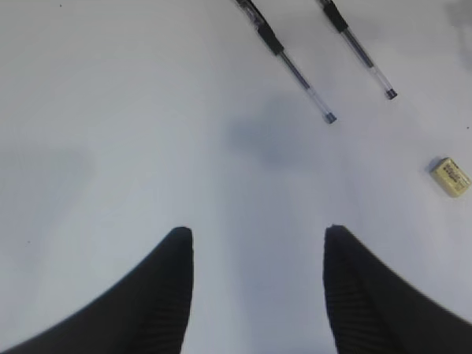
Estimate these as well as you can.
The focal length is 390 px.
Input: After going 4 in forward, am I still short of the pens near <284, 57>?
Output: yes
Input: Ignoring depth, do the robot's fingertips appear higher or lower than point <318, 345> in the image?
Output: The robot's fingertips are higher in the image.
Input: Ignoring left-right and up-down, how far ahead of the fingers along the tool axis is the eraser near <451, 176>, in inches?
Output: I'd say 9.2 in.
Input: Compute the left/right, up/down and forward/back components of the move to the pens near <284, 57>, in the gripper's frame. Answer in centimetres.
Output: You'd move 2.6 cm right, 2.5 cm up and 27.4 cm forward.
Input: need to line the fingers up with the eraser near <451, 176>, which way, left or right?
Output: Hmm, right.
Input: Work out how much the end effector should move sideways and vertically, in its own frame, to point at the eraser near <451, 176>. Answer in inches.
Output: Move 7.2 in right and 3.1 in down.
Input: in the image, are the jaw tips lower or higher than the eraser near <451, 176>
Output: The jaw tips are lower in the image.
